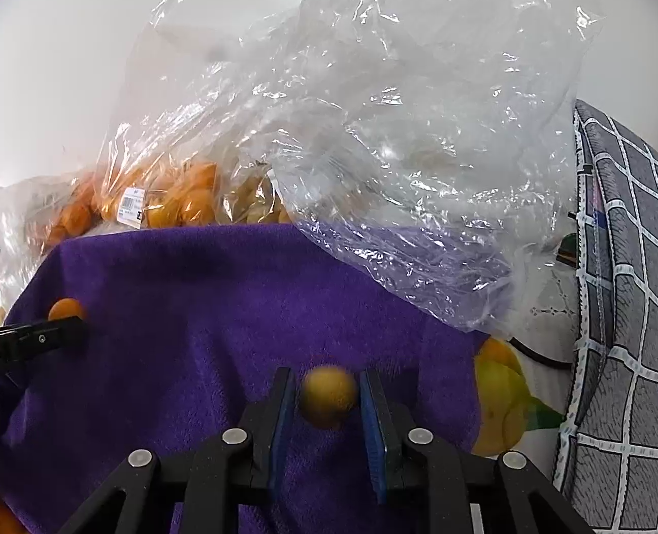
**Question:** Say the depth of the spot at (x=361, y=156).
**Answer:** 0.176 meters

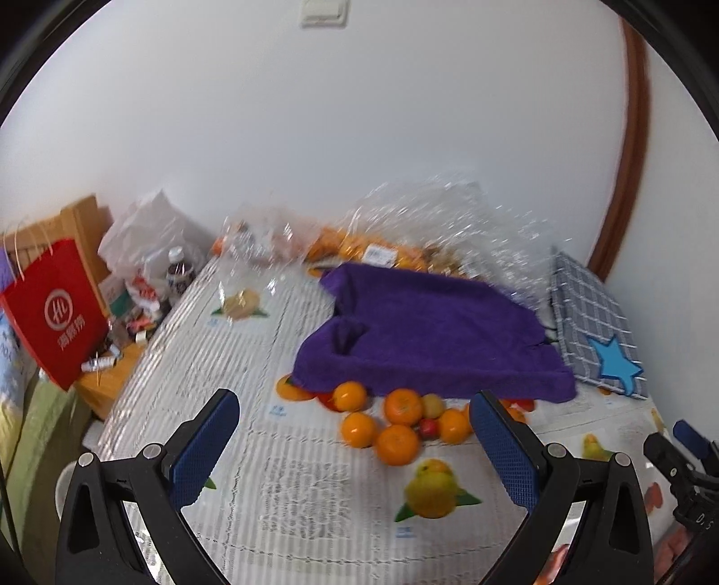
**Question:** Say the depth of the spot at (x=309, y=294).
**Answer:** 0.426 meters

